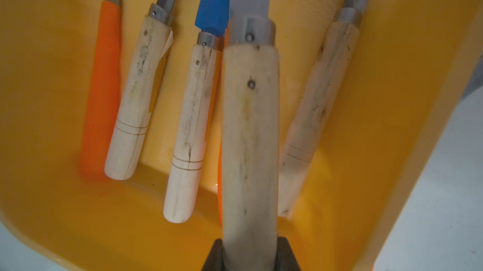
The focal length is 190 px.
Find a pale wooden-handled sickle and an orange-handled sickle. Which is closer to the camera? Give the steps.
Pale wooden-handled sickle: at (337, 48), depth ~ 11.9 cm
Orange-handled sickle: at (103, 98), depth ~ 16.6 cm
Comparison: 11.9 < 16.6
Closer to the camera: pale wooden-handled sickle
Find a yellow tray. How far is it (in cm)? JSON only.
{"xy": [98, 227], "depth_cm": 15.5}
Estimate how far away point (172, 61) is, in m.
0.154
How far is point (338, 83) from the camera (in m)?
0.124
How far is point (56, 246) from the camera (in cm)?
13.5
